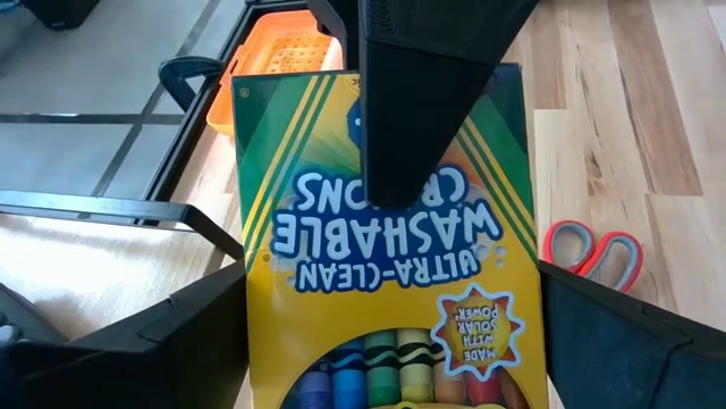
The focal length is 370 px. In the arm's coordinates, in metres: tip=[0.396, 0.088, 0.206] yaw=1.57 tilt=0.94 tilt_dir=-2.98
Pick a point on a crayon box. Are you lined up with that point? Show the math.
Crayon box: pixel (394, 312)
Spot straight below the gripper: (399, 272)
Error right in the picture ≈ 0.000 m
Error up in the picture ≈ -0.017 m
Picture right, in the arm's axes = (cos(yaw), sin(yaw)) = (cos(1.57), sin(1.57)) = (0.001, 1.000)
Picture up, in the arm's axes = (-sin(yaw), cos(yaw)) = (-1.000, 0.001)
Move = error right × picture right + error up × picture up = 0.000 × (0.001, 1.000) + (-0.017) × (-1.000, 0.001) = (0.017, 0.000) m
Target = tip + move = (0.396, 0.088) + (0.017, 0.000) = (0.413, 0.088) m
Length of the move = √(0.017² + 0.000²) = 0.017 m
Lined up (within 0.02 m)? 0.017 < 0.02, so yes
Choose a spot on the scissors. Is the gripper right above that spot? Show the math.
Scissors: pixel (585, 265)
Spot straight below the gripper: (399, 272)
Error right in the picture ≈ 0.126 m
Error up in the picture ≈ 0.078 m
Picture right, in the arm's axes = (cos(yaw), sin(yaw)) = (cos(1.57), sin(1.57)) = (0.001, 1.000)
Picture up, in the arm's axes = (-sin(yaw), cos(yaw)) = (-1.000, 0.001)
Move = error right × picture right + error up × picture up = 0.126 × (0.001, 1.000) + 0.078 × (-1.000, 0.001) = (-0.078, 0.126) m
Target = tip + move = (0.396, 0.088) + (-0.078, 0.126) = (0.318, 0.214) m
Length of the move = √((-0.078)² + 0.126²) = 0.148 m
Lined up (within 0.02 m)? 0.148 ≥ 0.02, so no
